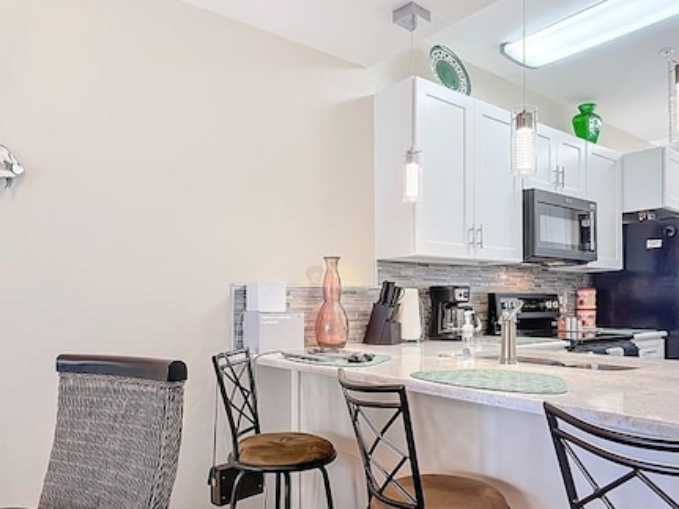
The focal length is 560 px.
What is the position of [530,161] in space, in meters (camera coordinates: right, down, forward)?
(0.80, -0.39, 2.28)

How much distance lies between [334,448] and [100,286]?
45.1 inches

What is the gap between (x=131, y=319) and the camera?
93.8 inches

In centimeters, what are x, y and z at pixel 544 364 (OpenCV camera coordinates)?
(78, 42, 201)

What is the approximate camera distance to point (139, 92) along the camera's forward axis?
2.49m

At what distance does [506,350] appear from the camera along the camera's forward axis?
6.75 ft

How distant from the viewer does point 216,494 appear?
2324mm

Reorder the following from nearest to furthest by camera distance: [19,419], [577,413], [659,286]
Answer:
[577,413] < [19,419] < [659,286]

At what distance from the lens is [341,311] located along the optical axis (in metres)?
2.81

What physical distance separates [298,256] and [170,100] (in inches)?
35.8

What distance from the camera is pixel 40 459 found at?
84.9 inches

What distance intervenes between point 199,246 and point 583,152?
2830 millimetres

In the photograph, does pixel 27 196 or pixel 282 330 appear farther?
pixel 282 330

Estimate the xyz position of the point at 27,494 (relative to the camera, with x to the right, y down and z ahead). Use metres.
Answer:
(-1.13, 0.88, 2.12)

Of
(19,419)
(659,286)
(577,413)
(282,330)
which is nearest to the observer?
(577,413)

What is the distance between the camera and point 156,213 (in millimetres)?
2487

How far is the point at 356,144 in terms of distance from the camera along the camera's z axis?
3.18 metres

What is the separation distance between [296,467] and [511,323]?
955 mm

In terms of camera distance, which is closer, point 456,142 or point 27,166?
point 27,166

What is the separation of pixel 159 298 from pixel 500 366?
1.45 metres

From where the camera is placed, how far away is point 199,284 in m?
2.58

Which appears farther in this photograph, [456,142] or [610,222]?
[610,222]

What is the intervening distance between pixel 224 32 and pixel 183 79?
33cm
